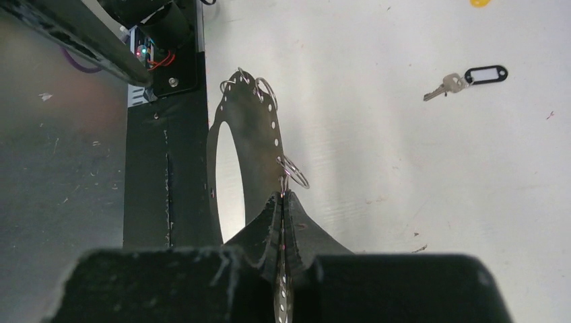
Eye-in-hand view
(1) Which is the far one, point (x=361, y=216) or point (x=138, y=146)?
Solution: point (x=138, y=146)
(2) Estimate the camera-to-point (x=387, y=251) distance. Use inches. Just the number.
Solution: 12.8
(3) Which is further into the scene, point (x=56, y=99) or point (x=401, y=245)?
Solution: point (x=56, y=99)
